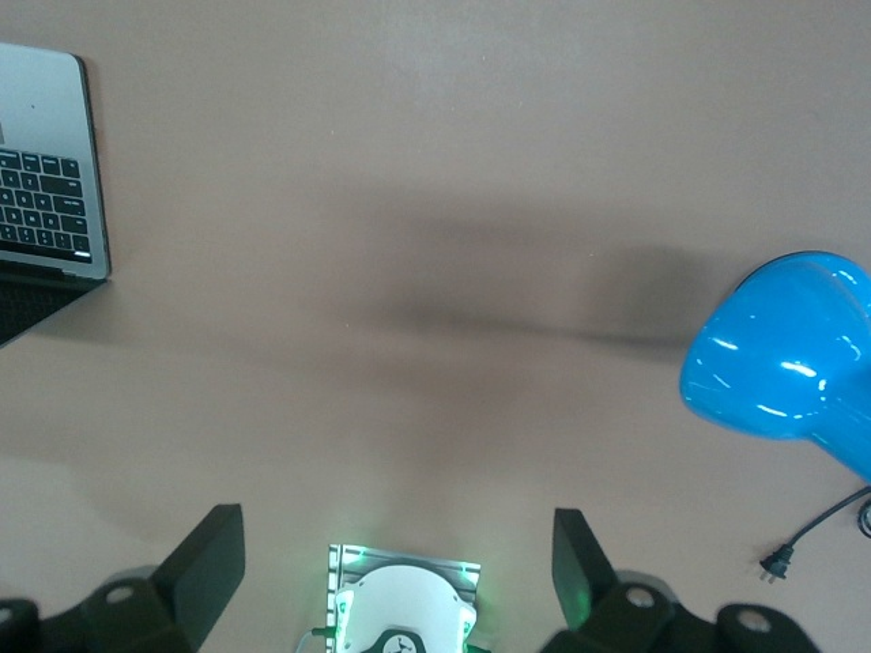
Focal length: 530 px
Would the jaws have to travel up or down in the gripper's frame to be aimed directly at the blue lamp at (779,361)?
Move up.
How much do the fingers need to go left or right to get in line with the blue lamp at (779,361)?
Maybe 196 mm to the right.
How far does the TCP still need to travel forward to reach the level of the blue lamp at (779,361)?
That'd be 121 mm.
